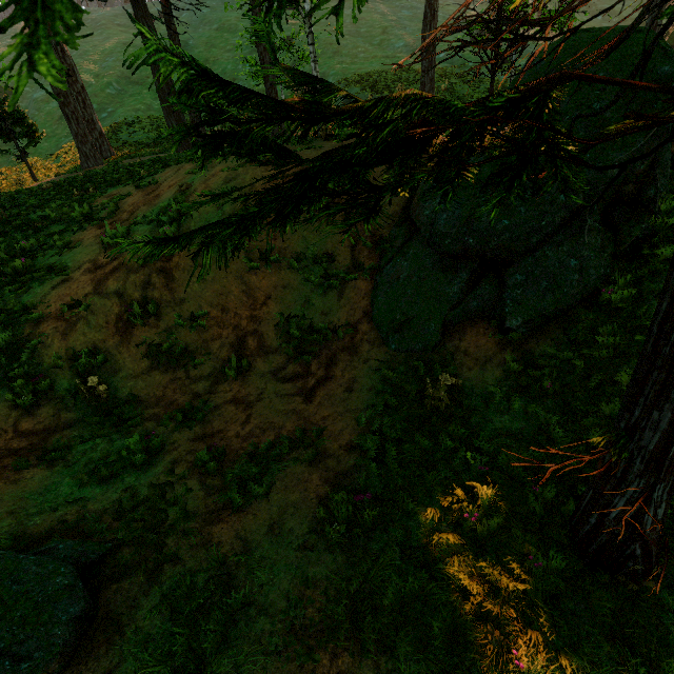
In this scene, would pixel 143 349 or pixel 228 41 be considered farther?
pixel 228 41

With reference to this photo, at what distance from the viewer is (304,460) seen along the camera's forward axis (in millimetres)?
4828

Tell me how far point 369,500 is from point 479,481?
4.67 feet

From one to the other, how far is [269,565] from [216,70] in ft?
166

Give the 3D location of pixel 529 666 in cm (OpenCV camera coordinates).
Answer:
(147, 251, 257)

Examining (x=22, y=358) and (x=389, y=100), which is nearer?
(x=389, y=100)

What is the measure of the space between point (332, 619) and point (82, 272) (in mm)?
8781

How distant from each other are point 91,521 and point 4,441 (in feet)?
10.4

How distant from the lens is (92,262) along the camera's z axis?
820cm

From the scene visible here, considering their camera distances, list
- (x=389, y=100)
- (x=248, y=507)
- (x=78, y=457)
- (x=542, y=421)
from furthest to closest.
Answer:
(x=78, y=457) > (x=542, y=421) > (x=248, y=507) > (x=389, y=100)

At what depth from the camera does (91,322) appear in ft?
23.9

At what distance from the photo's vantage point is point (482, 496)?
386 cm

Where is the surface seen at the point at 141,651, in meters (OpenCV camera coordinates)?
(-1.75, 2.82, 3.03)

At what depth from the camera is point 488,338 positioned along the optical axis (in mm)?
5926

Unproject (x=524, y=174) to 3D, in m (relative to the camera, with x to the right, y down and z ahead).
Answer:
(1.02, -0.88, 1.83)

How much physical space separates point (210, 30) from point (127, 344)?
60.3 m

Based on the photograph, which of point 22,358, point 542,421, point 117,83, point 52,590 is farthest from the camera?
point 117,83

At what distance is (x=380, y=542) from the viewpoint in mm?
3730

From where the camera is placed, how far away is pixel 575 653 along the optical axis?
2.69m

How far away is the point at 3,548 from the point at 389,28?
55702 mm

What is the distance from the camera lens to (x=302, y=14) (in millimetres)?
10516

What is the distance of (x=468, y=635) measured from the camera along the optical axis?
9.46 feet

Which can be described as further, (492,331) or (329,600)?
(492,331)
